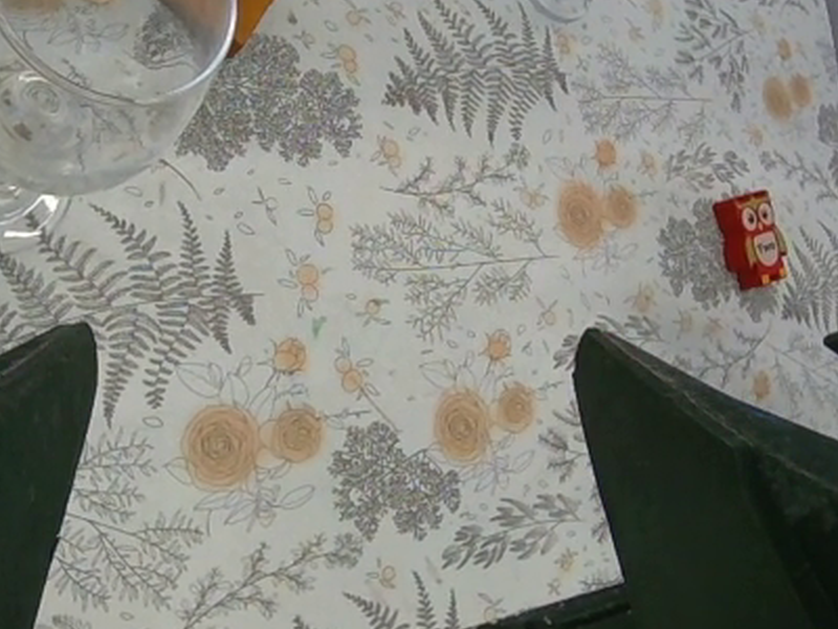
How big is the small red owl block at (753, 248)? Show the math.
Actual span ≈ 6.7 cm
Edges: (739, 198), (764, 285)
Span in the image = sqrt((764 - 739)^2 + (285 - 198)^2) = 91 px
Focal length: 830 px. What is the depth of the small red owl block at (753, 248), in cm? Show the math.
Distance = focal length * actual span / span in the image = 830 * 6.7 / 91 = 61.1 cm
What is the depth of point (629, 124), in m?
0.590
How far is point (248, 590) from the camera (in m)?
0.389
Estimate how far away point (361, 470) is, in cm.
43.1
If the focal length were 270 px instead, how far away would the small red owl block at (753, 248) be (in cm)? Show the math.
Distance = focal length * actual span / span in the image = 270 * 6.7 / 91 = 19.9 cm
